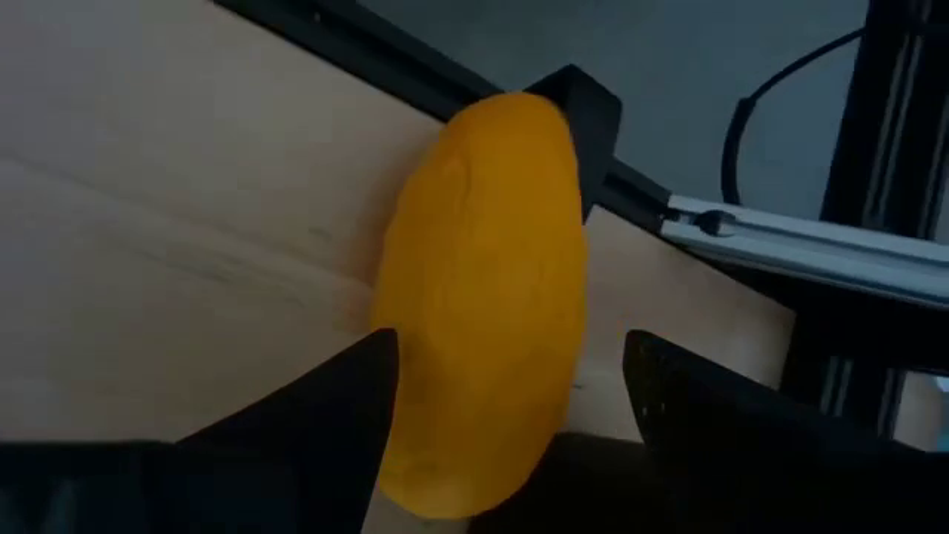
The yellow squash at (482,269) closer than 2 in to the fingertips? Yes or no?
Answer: yes
